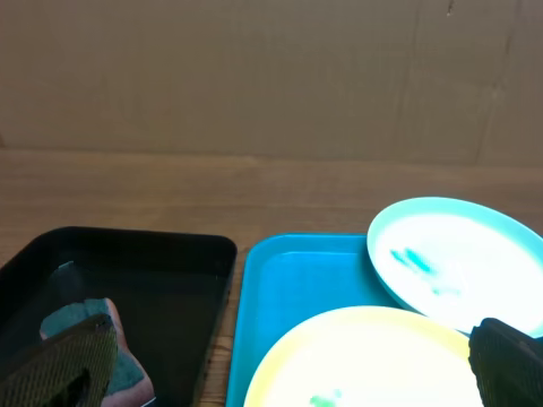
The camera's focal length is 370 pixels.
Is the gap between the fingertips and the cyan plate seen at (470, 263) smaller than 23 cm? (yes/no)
no

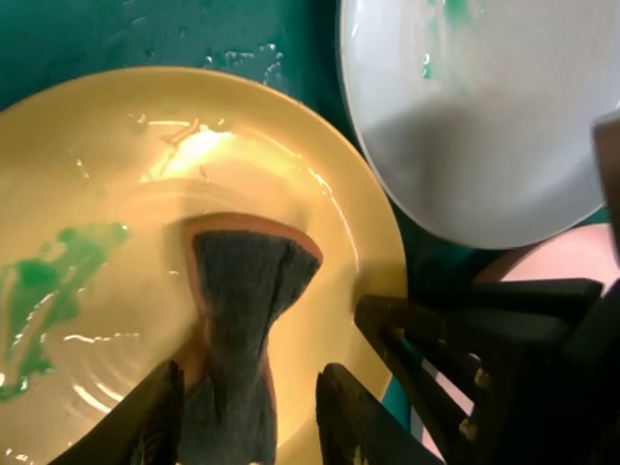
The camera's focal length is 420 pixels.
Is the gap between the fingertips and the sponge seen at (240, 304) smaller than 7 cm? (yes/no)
yes

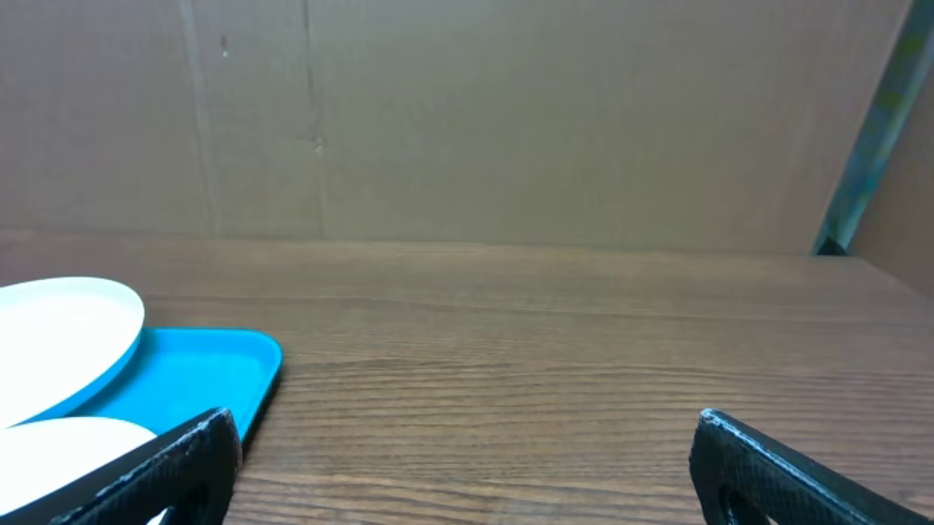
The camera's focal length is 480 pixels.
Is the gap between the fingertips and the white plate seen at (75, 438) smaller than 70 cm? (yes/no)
yes

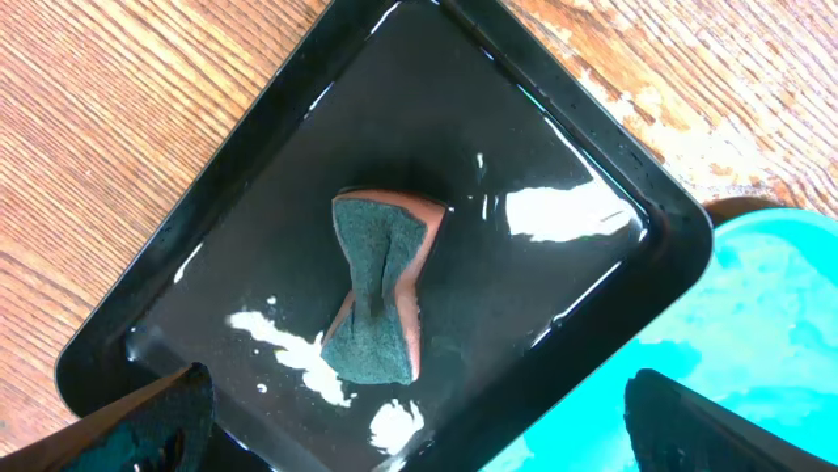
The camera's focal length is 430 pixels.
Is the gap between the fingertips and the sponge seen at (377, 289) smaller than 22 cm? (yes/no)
yes

